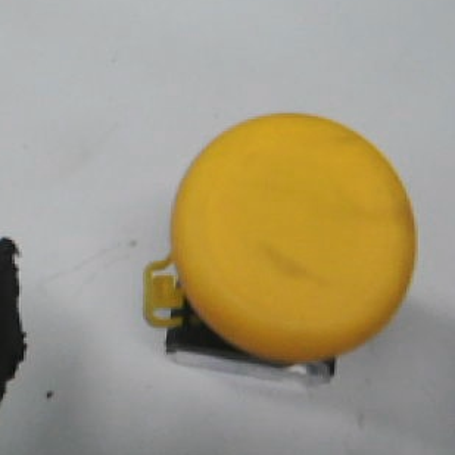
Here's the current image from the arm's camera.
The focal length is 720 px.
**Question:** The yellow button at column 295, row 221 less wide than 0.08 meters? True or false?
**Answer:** True.

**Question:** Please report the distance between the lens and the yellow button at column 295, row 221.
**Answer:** 10.8 centimeters.

